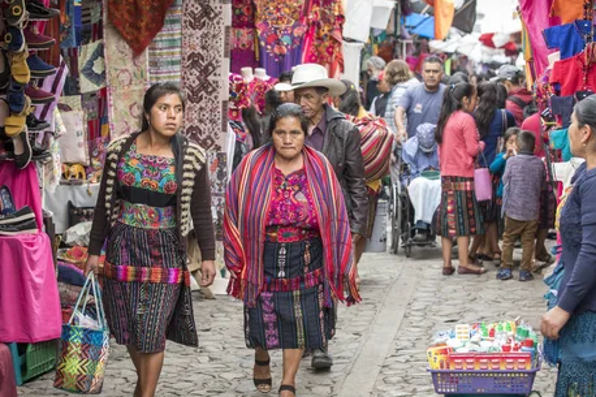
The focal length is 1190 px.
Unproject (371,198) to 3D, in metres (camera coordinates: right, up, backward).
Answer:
(0.63, 0.00, -10.26)

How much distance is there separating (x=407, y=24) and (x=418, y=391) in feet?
73.8

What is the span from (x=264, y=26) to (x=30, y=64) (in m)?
5.78

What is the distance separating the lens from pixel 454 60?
39878 mm

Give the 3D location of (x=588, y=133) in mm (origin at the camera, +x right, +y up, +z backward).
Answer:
(1186, 265, -4855)

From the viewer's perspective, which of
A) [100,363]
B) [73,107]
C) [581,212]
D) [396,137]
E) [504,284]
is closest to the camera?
[581,212]

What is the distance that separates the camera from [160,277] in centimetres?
643

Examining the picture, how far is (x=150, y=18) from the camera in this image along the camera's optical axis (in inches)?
409

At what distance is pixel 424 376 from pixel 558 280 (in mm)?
2452

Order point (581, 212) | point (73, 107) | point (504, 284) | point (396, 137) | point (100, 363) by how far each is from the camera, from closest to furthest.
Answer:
1. point (581, 212)
2. point (100, 363)
3. point (73, 107)
4. point (504, 284)
5. point (396, 137)

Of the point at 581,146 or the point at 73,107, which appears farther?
the point at 73,107

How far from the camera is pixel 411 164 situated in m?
13.6

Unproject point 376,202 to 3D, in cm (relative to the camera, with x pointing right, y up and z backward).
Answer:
(75, -4, -1136)

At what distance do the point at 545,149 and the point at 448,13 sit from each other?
19812mm

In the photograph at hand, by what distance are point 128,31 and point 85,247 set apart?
2.14 meters

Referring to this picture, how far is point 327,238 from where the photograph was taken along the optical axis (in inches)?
273

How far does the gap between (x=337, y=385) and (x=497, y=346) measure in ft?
9.25

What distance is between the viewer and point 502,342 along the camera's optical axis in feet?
16.2

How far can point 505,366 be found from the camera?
4.83 metres

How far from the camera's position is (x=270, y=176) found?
6927mm

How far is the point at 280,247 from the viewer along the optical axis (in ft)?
22.7

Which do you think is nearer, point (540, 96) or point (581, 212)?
point (581, 212)

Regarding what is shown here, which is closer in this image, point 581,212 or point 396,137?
point 581,212
